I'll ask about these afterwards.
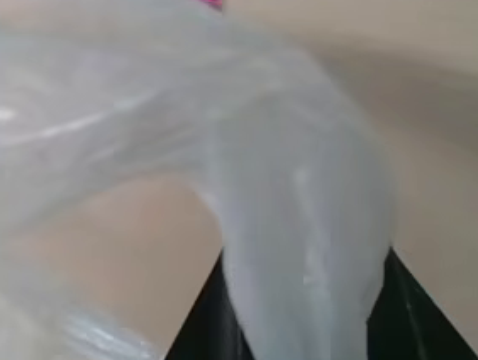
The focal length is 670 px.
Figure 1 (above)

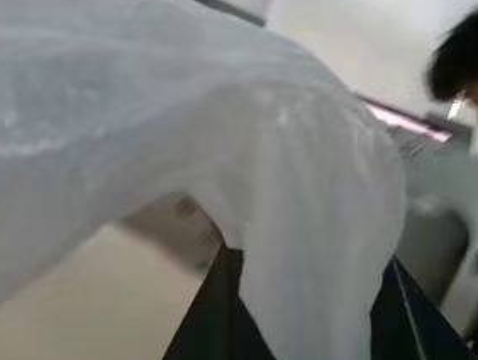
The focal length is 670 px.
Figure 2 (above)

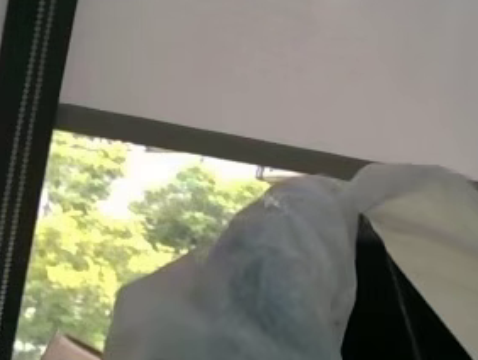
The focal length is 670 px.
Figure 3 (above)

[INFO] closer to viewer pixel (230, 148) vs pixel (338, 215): Pixel (338, 215).
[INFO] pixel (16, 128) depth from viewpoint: 0.729 m.
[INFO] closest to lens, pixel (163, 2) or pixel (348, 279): Pixel (348, 279).
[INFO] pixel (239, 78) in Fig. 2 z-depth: 0.077 m.
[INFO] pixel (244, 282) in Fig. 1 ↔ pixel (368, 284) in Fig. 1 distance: 0.013 m.
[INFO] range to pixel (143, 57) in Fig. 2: 0.085 m.
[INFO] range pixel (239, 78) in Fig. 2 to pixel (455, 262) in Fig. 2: 0.093 m.
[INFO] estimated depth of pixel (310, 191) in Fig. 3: 0.086 m.
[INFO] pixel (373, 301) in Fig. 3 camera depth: 0.074 m.
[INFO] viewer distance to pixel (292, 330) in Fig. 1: 0.064 m.
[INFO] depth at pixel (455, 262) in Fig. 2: 0.150 m.
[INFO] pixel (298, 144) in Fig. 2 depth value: 0.073 m.
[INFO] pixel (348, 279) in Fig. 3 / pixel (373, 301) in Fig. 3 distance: 0.004 m.
